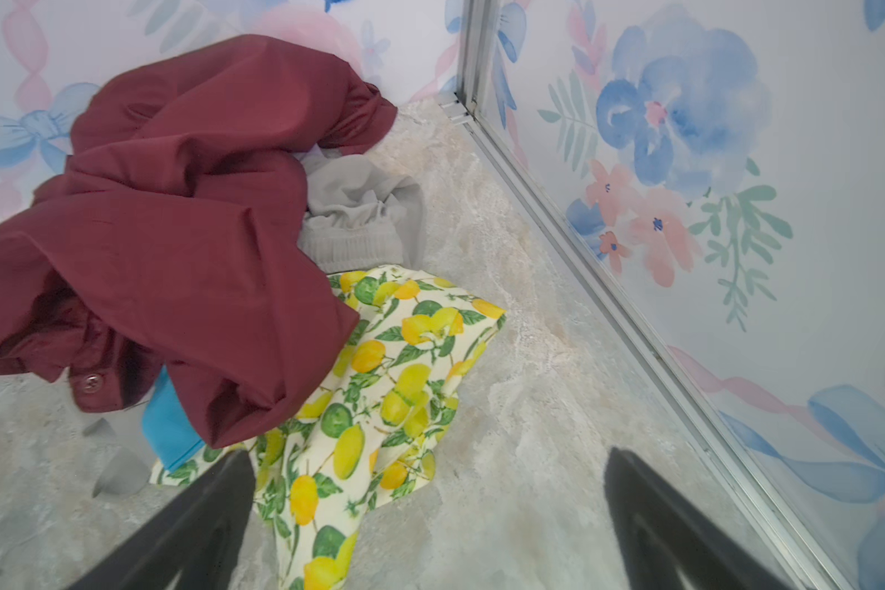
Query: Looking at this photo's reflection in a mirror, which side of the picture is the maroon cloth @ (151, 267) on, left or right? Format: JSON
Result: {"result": "right"}
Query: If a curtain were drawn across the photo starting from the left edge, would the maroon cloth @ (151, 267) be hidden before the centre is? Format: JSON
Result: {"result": "yes"}
